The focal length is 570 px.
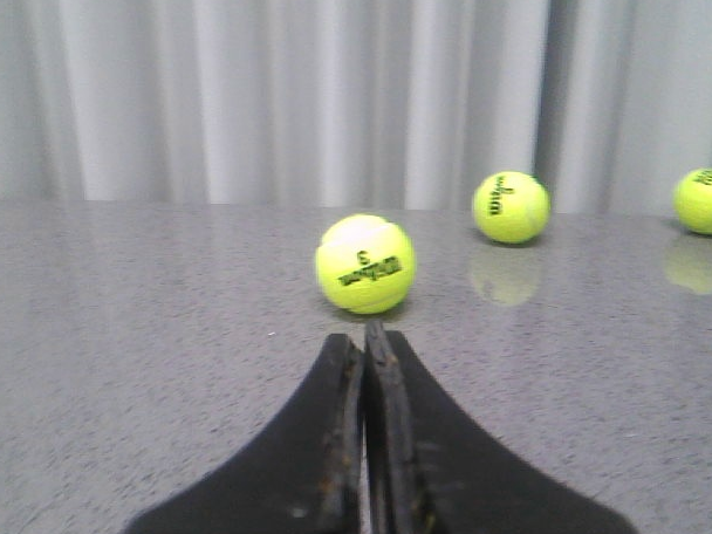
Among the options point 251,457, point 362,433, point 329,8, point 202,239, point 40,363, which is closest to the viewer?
point 251,457

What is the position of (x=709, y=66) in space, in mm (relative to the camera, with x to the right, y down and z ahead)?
(380, -216, 610)

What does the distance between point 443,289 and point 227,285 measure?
16.6 cm

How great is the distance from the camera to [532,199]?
1.687 ft

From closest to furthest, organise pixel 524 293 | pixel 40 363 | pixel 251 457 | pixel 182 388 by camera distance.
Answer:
pixel 251 457 → pixel 182 388 → pixel 40 363 → pixel 524 293

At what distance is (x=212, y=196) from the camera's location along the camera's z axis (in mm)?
663

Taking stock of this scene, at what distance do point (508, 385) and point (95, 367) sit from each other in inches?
9.13

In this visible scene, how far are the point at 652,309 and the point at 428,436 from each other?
388 mm

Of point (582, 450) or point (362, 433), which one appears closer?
point (362, 433)

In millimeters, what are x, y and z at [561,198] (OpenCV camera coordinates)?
(241, -80, 670)

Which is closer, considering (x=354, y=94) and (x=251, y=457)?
(x=251, y=457)

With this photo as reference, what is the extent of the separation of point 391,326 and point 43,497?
213 mm

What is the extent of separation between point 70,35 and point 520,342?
0.555m

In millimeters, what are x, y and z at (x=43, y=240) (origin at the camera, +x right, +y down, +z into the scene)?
(-292, -25, 545)

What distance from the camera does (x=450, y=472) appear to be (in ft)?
0.231

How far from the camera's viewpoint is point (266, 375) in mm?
326

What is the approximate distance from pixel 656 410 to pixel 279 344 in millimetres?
210

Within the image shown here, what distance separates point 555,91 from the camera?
63.8 centimetres

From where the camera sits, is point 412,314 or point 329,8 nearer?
point 412,314

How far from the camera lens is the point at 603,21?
23.23 inches

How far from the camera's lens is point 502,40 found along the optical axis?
0.609 m

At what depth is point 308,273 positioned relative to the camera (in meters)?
0.471

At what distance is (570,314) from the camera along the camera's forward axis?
1.325ft
